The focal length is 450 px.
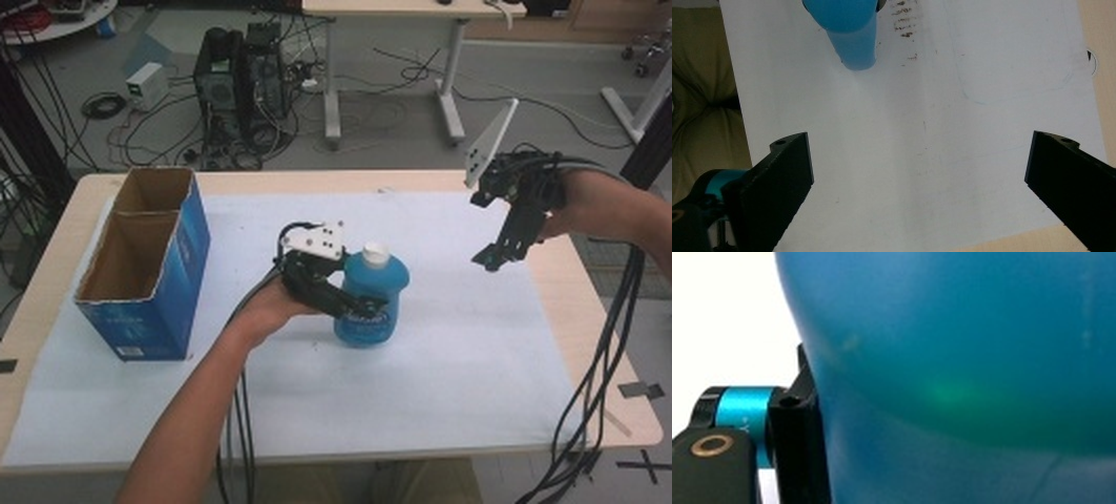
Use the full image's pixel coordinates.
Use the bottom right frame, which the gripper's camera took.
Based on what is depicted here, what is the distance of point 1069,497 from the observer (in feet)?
0.18

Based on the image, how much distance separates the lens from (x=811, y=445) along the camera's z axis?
0.09 m

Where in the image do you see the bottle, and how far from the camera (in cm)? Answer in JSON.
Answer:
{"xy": [1032, 317], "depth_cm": 4.3}

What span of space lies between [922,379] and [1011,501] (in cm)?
2.1

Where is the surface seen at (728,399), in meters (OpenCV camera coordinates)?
(-0.033, 0.004, 0.091)

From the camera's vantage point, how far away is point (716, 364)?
0.987 feet

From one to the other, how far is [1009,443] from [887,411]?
0.55 inches

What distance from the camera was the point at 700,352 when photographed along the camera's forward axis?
0.31m

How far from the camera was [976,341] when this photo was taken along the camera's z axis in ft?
0.14

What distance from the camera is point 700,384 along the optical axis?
11.31 inches

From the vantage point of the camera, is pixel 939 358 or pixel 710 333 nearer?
pixel 939 358

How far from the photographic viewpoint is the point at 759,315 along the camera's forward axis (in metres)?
0.34

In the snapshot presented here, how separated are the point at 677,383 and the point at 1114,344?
0.29 meters

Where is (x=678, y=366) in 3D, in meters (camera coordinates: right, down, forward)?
(-0.141, -0.008, 0.299)

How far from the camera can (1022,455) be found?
4.9 centimetres

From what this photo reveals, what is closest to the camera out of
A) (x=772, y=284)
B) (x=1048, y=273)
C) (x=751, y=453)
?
(x=1048, y=273)

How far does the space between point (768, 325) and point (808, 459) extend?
260 mm
